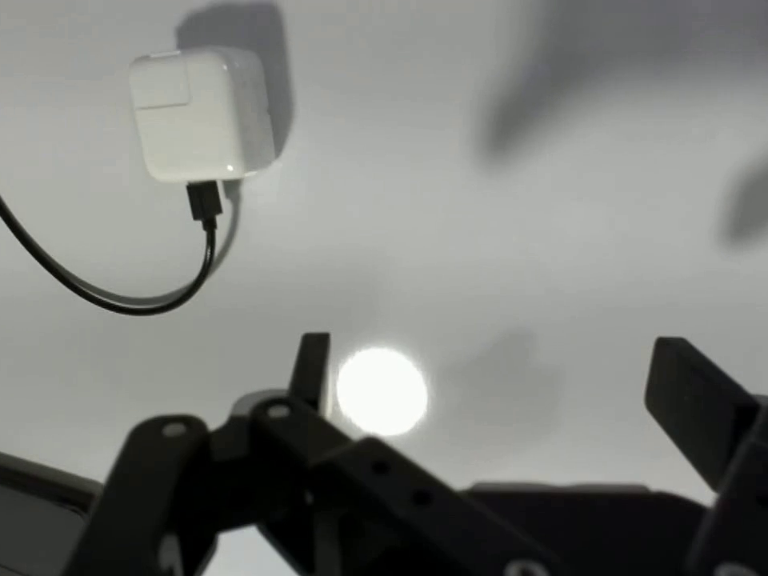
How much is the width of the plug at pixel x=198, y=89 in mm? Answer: 49 mm
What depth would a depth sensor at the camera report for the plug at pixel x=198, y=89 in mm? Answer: 205 mm
